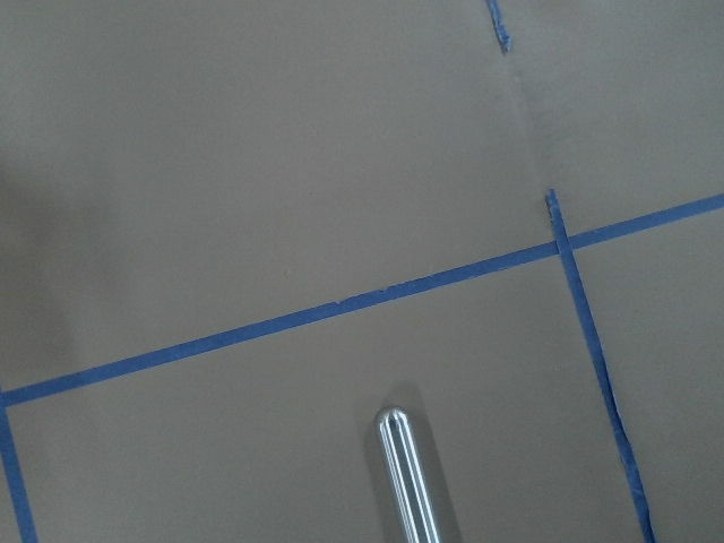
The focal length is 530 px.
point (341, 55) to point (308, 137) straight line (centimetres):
6
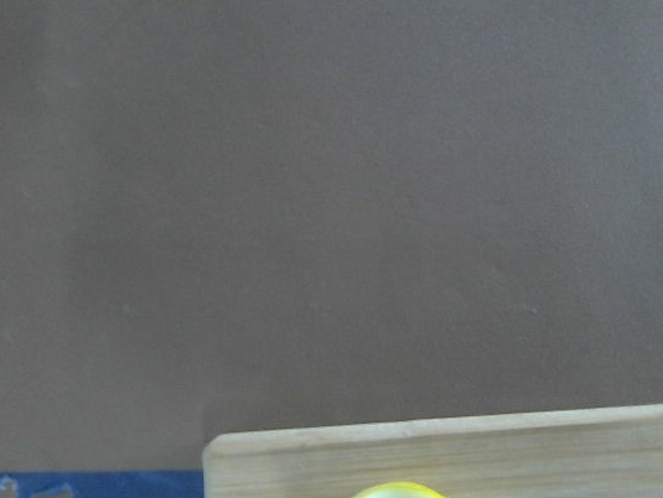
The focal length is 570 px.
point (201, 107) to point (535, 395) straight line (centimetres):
16
